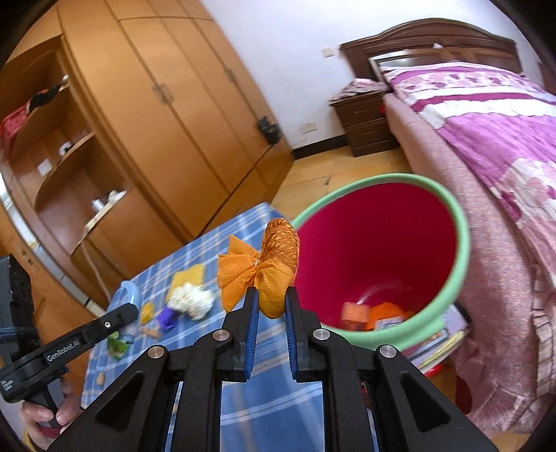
(1) Out of the spot at x=129, y=103 and the orange crumpled wrapper seen at x=275, y=275, which one is the farther away? Tell me briefly.
Solution: The spot at x=129, y=103 is more distant.
(2) How far is the spot at x=131, y=134 from me, looking through this camera in centimetres? Tell me briefly.
Solution: About 75.1 cm.
(3) Which object lies further away from the lens, the spot at x=321, y=231 or the spot at x=211, y=217? Tell me briefly.
Solution: It would be the spot at x=211, y=217.
(4) Estimate the distance that separates the orange crumpled wrapper seen at x=275, y=275 and the spot at x=321, y=231. I need it in centimetres. Tell me briefly.
Solution: Close to 23.4 cm.
(5) In the actual world, the spot at x=211, y=217 is how far from the spot at x=184, y=315 in centimetres? Tell me briefly.
Solution: I get 89.4 cm.
(6) i need the depth for the spot at x=283, y=134
I need it in centimetres. Tell me briefly.
Solution: About 207.1 cm from the camera.
